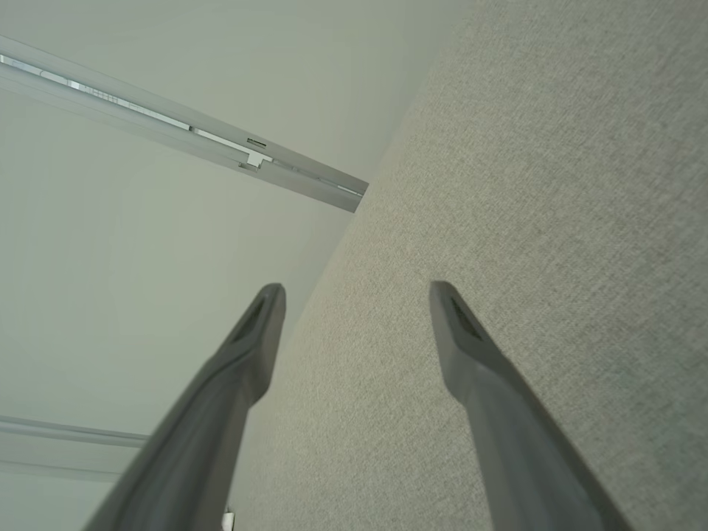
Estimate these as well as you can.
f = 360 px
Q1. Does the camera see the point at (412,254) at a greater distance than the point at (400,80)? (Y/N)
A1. N

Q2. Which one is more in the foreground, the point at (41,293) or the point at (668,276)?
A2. the point at (668,276)

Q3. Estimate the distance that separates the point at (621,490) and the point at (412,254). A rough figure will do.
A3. 175 mm

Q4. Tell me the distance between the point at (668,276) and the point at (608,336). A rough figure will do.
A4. 29 mm

